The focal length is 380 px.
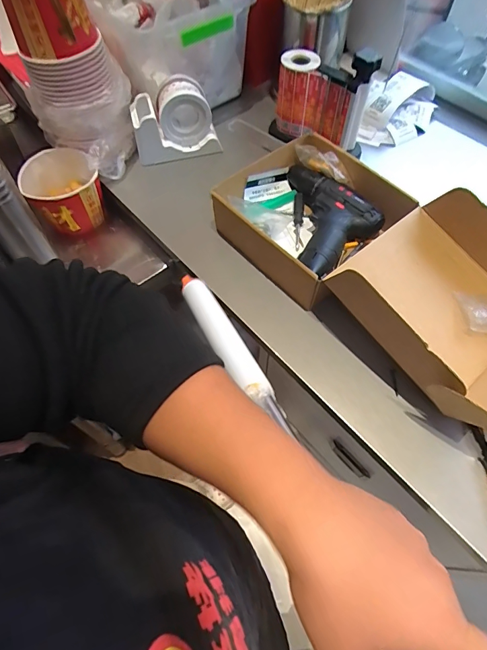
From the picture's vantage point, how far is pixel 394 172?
0.76 meters

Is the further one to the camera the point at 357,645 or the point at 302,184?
the point at 302,184

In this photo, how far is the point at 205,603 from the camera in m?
0.27

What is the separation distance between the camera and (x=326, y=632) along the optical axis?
0.17 meters

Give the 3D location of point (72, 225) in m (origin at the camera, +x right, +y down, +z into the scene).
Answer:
(-0.304, -0.178, 0.683)

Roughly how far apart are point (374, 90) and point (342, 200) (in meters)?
0.32

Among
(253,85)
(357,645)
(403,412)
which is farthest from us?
(253,85)

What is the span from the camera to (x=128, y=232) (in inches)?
28.71

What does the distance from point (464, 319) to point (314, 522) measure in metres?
0.41

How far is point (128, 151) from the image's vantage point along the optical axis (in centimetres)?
69.4

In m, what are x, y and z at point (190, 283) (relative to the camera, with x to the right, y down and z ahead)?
(-0.060, -0.046, 0.431)

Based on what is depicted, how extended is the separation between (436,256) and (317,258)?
15.6 cm

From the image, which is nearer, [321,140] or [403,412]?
[403,412]

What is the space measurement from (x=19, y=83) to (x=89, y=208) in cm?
42.5

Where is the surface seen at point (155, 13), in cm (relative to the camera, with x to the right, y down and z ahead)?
(-14.1, -50.1, 61.7)

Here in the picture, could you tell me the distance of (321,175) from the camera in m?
0.60

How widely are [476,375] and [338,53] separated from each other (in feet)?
2.09

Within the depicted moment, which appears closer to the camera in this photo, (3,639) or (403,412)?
(3,639)

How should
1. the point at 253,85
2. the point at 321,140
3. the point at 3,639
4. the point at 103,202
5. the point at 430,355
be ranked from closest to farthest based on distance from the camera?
the point at 3,639, the point at 430,355, the point at 321,140, the point at 103,202, the point at 253,85

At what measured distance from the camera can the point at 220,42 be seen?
0.67 metres

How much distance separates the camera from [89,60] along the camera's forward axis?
1.941 feet

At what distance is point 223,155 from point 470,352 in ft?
1.74

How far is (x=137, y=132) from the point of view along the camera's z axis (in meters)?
0.67
